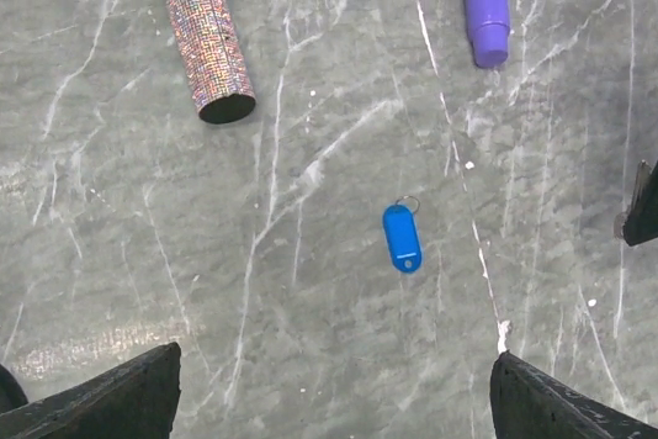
gripper advance to level with the blue tag (meters) = 0.20
the blue tag left/right of gripper = right
